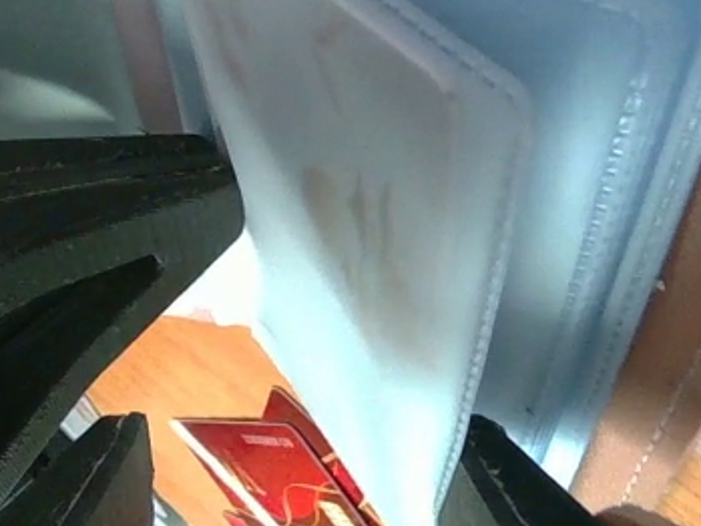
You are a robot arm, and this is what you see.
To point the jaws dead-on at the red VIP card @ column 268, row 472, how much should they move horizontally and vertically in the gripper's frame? Left by 0.006 m; down by 0.088 m
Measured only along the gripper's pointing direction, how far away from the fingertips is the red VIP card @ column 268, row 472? ~0.081 m
